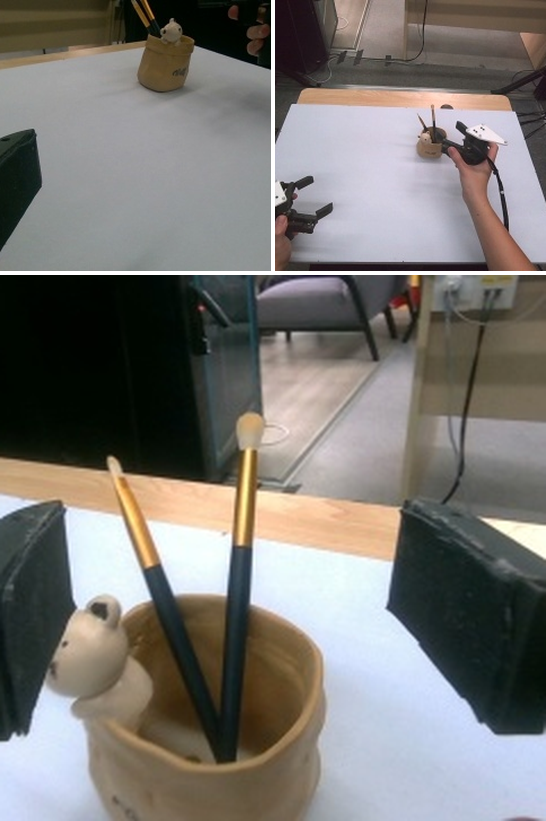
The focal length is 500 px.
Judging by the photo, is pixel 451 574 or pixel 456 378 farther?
pixel 456 378

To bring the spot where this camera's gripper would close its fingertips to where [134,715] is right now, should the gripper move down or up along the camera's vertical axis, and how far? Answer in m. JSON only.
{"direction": "down", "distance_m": 0.042}

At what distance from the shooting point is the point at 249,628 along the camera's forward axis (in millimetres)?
178

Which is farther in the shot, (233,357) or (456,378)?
(233,357)

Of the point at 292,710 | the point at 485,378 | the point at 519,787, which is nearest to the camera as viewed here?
the point at 292,710

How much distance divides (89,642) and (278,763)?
6.0 cm

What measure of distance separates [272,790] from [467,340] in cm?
136.8

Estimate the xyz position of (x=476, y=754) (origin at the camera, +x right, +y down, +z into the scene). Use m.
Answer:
(0.081, 0.083, 0.214)

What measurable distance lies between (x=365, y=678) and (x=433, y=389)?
1289mm

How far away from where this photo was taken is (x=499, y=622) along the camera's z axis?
81 mm

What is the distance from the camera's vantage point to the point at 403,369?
2.882m

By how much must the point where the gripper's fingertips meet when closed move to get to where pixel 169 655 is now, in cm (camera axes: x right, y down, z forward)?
(-3.2, 3.6, 7.7)

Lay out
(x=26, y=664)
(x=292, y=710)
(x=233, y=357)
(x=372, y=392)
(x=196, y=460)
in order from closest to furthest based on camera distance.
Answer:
(x=26, y=664) < (x=292, y=710) < (x=196, y=460) < (x=233, y=357) < (x=372, y=392)

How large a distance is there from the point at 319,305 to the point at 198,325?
1.902 meters

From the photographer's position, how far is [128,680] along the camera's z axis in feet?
0.463

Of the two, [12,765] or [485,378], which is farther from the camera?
[485,378]

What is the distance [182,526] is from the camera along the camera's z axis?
0.369 metres

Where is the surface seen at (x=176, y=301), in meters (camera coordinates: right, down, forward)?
(-0.253, -0.648, 1.270)

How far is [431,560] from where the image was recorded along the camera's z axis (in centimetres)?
9.8

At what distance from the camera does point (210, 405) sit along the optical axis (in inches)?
62.02

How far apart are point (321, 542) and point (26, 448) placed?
50.74 inches

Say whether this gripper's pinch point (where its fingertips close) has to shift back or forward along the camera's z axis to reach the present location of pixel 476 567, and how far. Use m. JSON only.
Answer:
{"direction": "back", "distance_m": 0.027}

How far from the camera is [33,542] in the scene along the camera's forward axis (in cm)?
8.3

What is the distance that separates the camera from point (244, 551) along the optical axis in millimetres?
173

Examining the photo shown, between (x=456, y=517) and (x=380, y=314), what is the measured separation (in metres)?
3.924

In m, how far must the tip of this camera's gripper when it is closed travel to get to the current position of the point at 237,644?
0.060

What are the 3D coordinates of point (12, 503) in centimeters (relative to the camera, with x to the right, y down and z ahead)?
(-23.0, -4.0, 40.9)
